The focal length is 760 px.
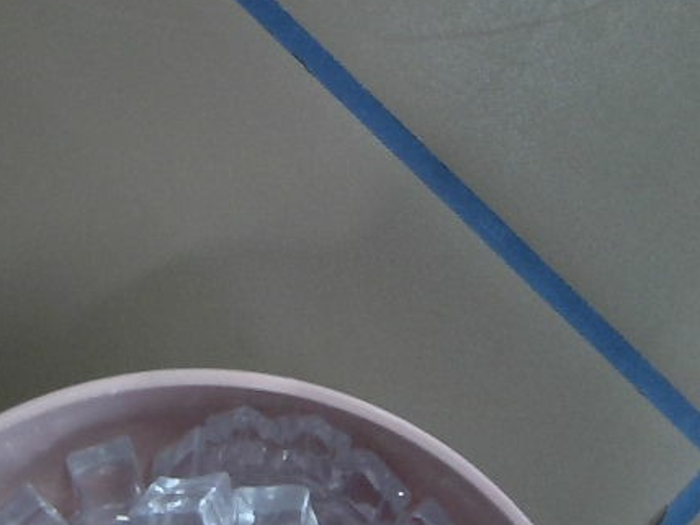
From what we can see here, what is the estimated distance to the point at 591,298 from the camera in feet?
0.91

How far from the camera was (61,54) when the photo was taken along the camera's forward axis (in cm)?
25.5

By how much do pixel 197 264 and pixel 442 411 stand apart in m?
0.10

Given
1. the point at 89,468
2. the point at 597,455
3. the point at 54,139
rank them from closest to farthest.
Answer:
the point at 89,468 → the point at 54,139 → the point at 597,455

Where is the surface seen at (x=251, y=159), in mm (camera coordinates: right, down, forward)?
(-35, -36, 263)

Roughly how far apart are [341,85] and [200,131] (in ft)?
0.17

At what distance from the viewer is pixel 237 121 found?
0.861 ft

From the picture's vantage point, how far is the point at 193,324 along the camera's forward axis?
0.26 metres

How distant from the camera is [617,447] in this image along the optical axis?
27.6cm

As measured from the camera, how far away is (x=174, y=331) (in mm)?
258

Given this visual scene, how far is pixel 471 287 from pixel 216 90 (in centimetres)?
11.3

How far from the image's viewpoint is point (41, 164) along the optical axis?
0.833 ft

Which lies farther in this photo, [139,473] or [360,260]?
[360,260]

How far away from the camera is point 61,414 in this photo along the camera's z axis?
17.5cm

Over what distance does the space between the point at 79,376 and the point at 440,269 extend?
13.1 cm

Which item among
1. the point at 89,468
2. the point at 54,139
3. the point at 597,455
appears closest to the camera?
the point at 89,468

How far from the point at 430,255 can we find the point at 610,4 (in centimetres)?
11.1

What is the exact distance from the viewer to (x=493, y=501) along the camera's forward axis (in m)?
0.17

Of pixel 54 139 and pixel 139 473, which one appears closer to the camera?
pixel 139 473

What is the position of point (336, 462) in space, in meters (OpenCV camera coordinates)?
(-0.004, 0.057, 0.216)

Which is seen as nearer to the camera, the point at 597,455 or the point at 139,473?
the point at 139,473

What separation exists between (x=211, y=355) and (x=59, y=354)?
5.2 centimetres

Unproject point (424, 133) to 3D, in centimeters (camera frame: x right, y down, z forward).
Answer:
(2.6, -4.6, 27.1)
